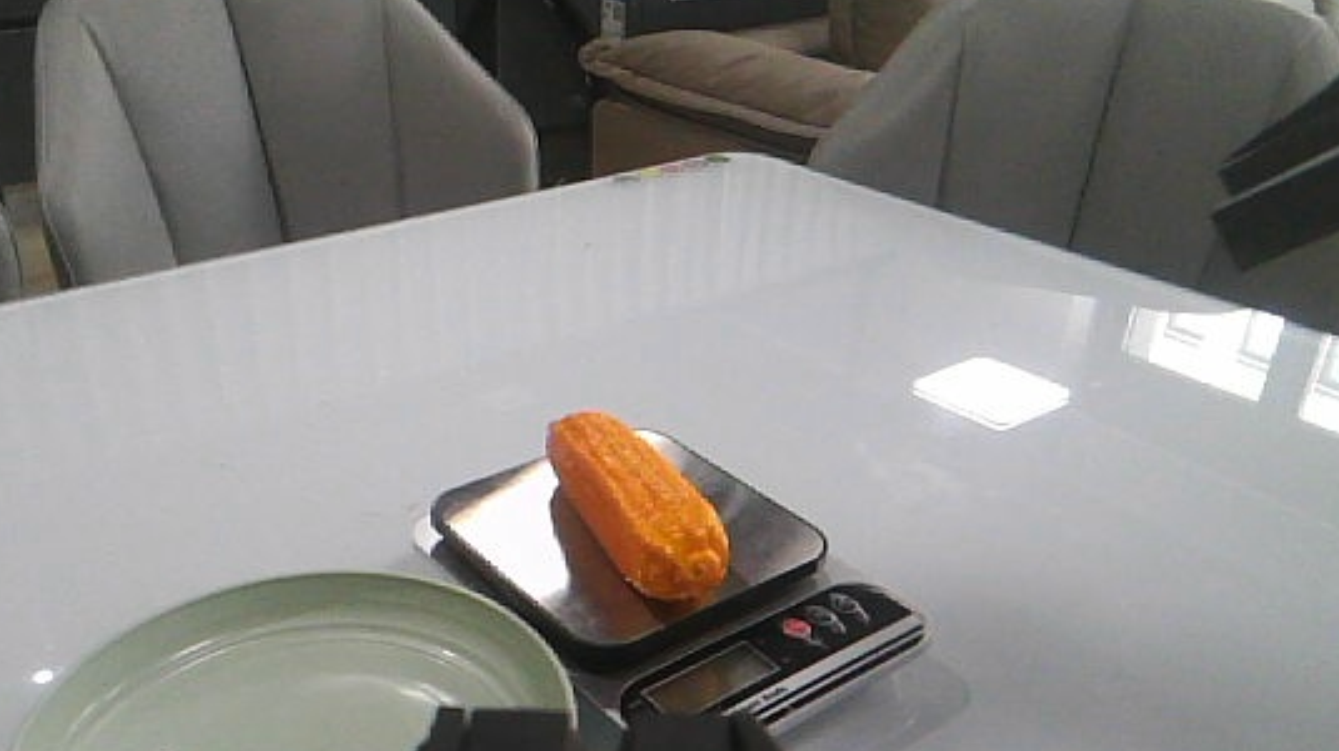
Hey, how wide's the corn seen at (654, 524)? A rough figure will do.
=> Around 43 mm
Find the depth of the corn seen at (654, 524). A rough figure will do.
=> Around 481 mm
